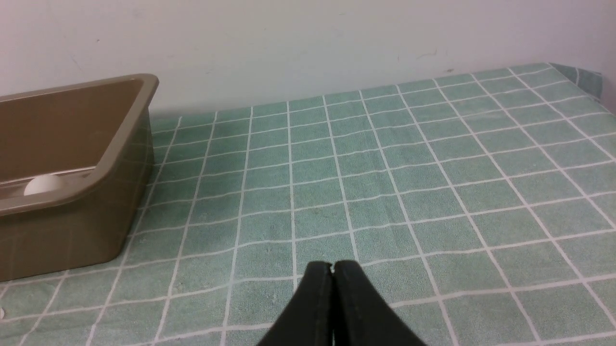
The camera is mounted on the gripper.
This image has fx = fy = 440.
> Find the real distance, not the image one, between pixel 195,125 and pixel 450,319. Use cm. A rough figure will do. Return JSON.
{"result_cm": 42}
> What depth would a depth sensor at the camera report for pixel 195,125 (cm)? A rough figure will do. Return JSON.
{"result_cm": 58}
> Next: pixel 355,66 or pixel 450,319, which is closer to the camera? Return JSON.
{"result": "pixel 450,319"}
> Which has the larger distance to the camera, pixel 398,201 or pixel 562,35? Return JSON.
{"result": "pixel 562,35"}
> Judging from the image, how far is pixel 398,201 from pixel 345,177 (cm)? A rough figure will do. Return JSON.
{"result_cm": 6}
